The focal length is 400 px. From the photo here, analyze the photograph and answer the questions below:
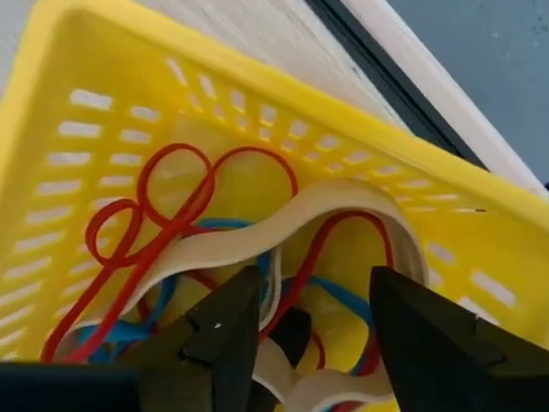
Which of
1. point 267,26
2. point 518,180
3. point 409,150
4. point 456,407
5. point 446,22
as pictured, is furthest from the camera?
point 446,22

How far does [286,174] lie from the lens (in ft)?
0.441

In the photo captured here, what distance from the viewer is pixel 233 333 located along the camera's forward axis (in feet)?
0.231

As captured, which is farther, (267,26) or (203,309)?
(267,26)

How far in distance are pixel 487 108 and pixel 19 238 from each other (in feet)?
3.890

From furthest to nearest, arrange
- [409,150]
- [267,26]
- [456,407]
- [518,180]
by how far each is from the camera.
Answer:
[518,180]
[267,26]
[409,150]
[456,407]

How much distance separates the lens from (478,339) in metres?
0.064

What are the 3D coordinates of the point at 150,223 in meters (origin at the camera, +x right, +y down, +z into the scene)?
(-0.043, 0.006, 0.140)

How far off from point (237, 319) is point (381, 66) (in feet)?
0.728

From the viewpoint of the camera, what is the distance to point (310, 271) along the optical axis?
13.1 cm

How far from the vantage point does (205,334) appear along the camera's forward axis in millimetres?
66

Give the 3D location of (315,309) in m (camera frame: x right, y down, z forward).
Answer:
(0.014, 0.036, 0.138)

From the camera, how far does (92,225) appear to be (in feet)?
0.445

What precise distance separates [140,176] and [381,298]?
0.090 meters

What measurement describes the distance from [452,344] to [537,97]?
124.4cm

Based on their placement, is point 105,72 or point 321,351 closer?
point 105,72

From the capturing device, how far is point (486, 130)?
265 mm

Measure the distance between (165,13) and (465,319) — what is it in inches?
4.68

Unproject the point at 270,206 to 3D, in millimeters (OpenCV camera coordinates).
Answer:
(-1, 0, 137)

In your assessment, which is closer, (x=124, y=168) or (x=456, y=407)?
(x=456, y=407)

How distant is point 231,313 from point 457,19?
1.186 m

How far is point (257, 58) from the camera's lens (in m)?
0.127

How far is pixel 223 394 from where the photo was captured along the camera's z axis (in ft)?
0.216
